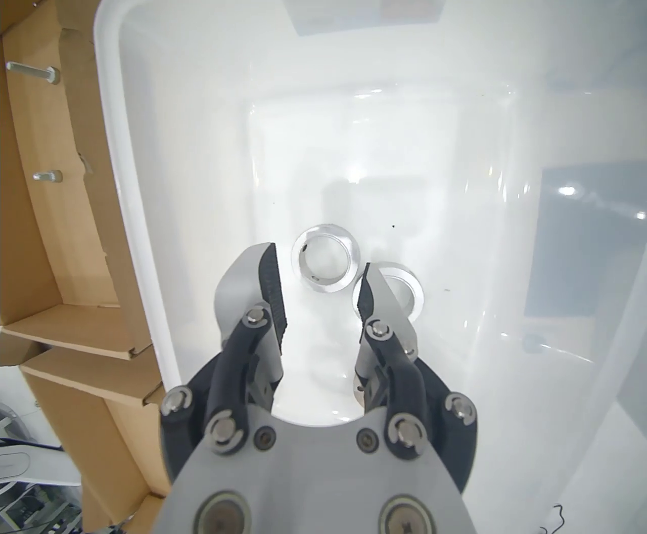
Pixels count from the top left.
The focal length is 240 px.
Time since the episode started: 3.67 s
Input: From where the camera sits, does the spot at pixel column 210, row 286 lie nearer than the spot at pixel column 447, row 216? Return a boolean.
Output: false
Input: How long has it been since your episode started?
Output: 3.67 seconds
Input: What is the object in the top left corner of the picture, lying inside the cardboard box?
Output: It is a metal bolt.
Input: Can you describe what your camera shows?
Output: My open two-fingered gripper is over a glossy white bin with metallic-looking rings in it, and cardboard boxes holding a couple of bolts are on the left.
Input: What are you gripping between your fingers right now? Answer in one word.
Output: Nothing
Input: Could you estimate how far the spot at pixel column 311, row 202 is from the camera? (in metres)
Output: 0.18 metres
